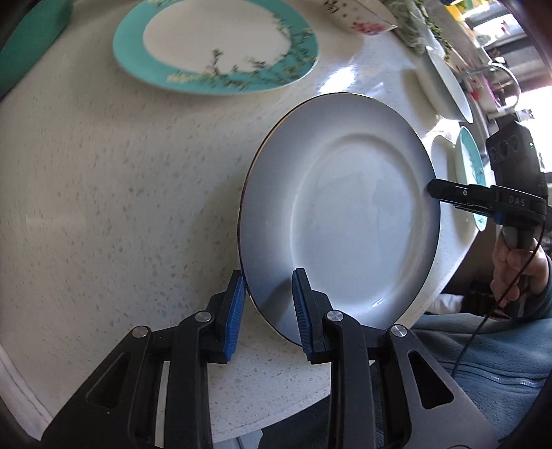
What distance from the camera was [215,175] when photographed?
161 mm

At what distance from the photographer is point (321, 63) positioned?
0.21 metres

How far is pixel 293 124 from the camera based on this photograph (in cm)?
11.9

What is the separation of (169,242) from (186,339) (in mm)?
100

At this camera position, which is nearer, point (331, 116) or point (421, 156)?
point (331, 116)

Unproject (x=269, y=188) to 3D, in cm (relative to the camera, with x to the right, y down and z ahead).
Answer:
(0.0, -2.1, 12.1)

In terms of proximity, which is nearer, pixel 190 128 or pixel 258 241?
pixel 258 241

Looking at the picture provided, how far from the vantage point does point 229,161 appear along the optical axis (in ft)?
0.54

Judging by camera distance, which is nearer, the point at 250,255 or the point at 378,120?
the point at 250,255

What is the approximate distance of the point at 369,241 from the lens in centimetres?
17.1

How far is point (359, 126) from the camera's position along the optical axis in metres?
0.14

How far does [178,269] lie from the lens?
0.486 ft

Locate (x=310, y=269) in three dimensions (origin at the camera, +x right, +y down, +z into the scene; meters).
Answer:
(0.029, 0.031, 0.146)

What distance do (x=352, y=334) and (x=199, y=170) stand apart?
0.487 ft

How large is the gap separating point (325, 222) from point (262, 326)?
100 mm

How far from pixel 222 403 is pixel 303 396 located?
3.54 inches

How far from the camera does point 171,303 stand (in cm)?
14.4

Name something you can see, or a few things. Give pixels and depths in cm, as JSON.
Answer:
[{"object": "white plate", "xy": [345, 214], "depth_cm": 15.9}, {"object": "teal-rimmed plate", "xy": [216, 45], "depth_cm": 16.2}, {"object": "speckled worktop", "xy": [120, 190], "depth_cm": 13.4}]
